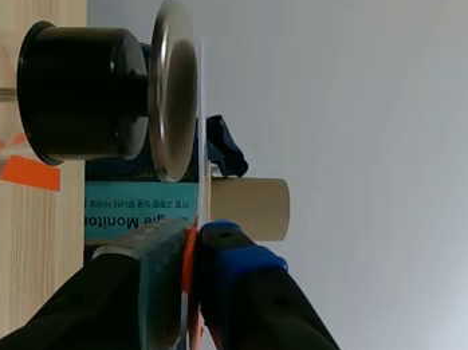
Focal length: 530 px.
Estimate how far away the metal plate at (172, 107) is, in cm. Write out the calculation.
Real span ≈ 4.6 cm
Opposite edges: (172, 0), (172, 181)
Span in the image = 181 − 0 = 181 px
Depth = focal length × real span / span in the image = 530 × 4.6 / 181 = 13.5 cm
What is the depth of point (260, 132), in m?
1.10
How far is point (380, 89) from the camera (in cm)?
102.7
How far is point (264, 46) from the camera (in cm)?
98.6
